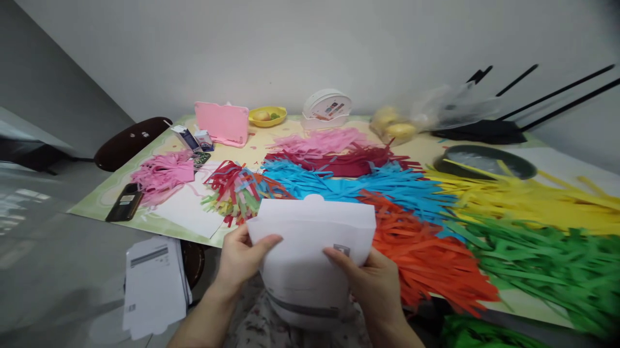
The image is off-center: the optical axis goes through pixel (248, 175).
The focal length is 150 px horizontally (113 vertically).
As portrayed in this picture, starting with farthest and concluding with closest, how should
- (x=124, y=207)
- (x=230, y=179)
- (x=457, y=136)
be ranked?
(x=457, y=136) → (x=124, y=207) → (x=230, y=179)

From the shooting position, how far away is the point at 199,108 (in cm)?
61.3

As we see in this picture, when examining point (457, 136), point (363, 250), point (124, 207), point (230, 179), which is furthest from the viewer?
point (457, 136)

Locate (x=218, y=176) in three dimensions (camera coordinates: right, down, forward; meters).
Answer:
(-0.079, 0.005, 0.402)

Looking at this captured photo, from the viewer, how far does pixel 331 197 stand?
42.9cm

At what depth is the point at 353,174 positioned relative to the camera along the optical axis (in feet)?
1.559

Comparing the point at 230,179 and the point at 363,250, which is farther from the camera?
the point at 230,179

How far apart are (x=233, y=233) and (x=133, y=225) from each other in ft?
1.222

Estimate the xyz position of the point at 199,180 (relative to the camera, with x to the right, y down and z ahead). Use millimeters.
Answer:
(-168, 23, 524)

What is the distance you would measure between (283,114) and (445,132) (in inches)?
23.14

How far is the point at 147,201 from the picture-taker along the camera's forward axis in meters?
0.482

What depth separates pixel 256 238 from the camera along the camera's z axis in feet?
0.751

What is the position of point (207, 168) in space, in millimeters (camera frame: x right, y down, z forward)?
(-153, -36, 569)

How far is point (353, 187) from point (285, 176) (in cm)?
18.2

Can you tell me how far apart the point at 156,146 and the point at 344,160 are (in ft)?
2.578

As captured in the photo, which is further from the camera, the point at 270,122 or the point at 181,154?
the point at 270,122

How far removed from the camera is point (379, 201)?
0.374 metres

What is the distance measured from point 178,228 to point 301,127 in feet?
2.288

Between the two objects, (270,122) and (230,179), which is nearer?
(230,179)

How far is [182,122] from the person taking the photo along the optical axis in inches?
33.99

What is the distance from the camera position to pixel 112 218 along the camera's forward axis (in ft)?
1.468

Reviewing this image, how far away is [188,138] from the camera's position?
0.583 meters

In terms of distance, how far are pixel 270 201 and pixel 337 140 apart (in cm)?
51.8
